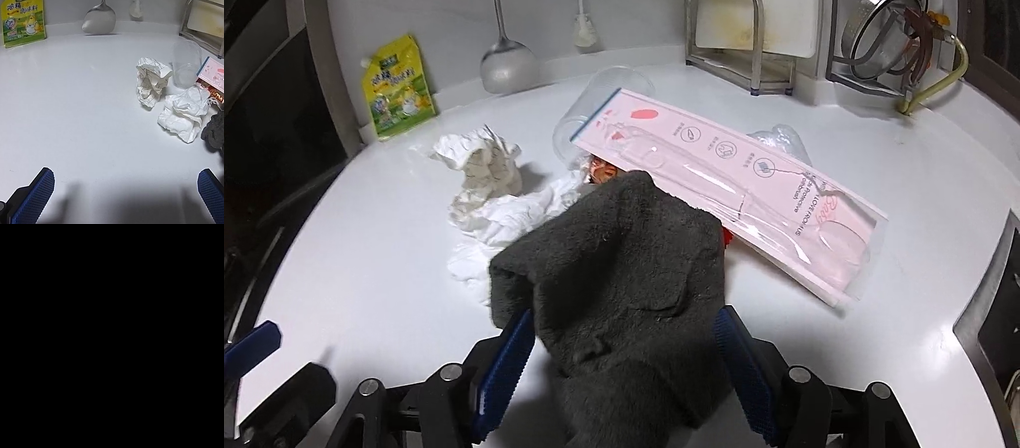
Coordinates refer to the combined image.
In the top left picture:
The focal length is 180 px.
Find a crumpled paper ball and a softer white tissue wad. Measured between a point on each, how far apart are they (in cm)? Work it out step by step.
Crumpled paper ball: pixel (152, 80), depth ≈ 23.2 cm
Softer white tissue wad: pixel (182, 114), depth ≈ 20.3 cm
Gap across the image ≈ 5.5 cm
Depth gap = 23.2 − 20.3 = 2.9 cm
Straight-line distance = √(gap across the image² + depth gap²) = √(5.5² + 2.9²) = 6.2 cm
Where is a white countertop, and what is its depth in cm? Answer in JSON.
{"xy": [38, 99], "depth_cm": 23.6}
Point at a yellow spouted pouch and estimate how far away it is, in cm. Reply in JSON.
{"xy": [24, 14], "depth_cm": 37.2}
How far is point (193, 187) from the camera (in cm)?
15.9
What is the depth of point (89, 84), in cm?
27.5
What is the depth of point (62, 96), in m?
0.245
